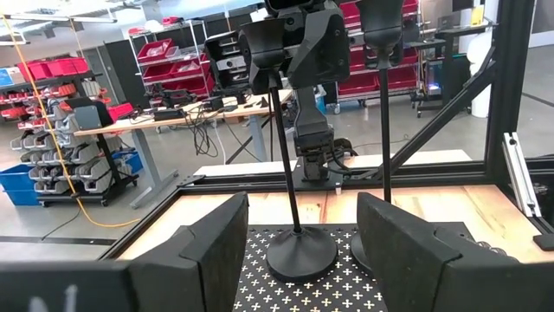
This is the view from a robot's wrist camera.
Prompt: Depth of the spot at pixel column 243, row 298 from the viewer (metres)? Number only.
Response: 0.40

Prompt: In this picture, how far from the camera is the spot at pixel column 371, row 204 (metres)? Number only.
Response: 0.09

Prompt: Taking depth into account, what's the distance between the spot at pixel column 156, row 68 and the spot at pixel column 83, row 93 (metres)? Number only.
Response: 2.69

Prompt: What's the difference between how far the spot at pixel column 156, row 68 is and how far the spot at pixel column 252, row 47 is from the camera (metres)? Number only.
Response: 4.70

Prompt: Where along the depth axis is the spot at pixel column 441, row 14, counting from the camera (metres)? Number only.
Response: 3.49

